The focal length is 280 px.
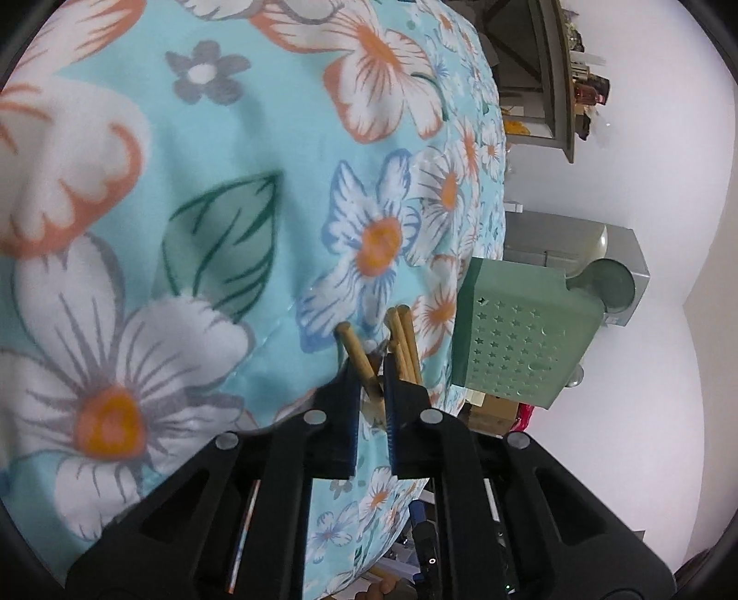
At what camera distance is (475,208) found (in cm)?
17.4

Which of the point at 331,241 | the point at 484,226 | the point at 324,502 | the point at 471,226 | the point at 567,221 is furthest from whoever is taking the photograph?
the point at 567,221

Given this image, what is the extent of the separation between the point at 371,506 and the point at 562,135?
3.481 ft

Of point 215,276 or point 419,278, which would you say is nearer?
point 215,276

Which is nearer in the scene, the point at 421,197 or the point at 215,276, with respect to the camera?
the point at 215,276

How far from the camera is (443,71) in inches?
5.00

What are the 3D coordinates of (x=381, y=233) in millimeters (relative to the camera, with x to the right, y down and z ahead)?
(3, -19, 87)

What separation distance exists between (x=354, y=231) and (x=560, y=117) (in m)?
1.004

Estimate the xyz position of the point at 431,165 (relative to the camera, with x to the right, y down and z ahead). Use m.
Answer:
(0.024, -0.050, 0.103)

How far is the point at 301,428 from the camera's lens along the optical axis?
6.6 centimetres

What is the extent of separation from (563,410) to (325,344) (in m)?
2.195

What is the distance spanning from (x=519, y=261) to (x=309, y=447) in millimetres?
2115

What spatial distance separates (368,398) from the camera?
108 mm

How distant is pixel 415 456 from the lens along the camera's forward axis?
0.065 metres

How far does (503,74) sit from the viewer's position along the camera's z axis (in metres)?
1.206

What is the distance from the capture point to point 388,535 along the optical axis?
0.252 meters

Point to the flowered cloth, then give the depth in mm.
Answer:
(222,194), 42 mm

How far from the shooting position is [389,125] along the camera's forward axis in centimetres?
7.3
